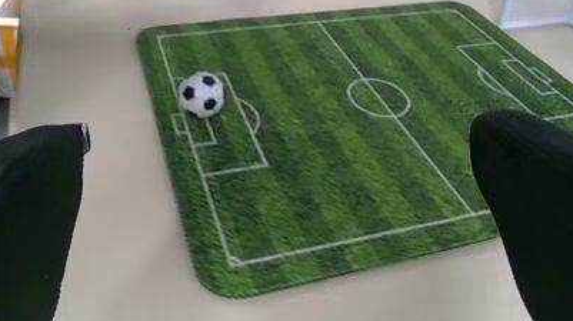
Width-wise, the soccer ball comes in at two centimetres.
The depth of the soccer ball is twenty-six centimetres.
